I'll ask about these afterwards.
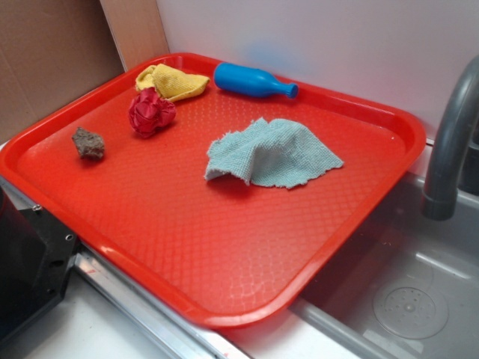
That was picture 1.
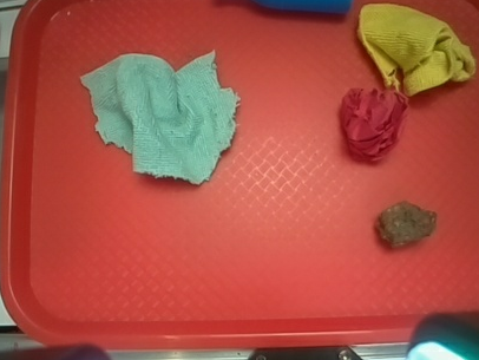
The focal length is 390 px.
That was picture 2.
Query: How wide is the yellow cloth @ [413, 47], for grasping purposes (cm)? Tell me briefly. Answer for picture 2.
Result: The estimated width of the yellow cloth @ [413, 47] is 5.8 cm.
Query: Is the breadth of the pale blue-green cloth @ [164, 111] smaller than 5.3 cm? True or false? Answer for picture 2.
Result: false
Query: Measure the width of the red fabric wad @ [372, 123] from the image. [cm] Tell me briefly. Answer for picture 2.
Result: The width across the red fabric wad @ [372, 123] works out to 4.8 cm.
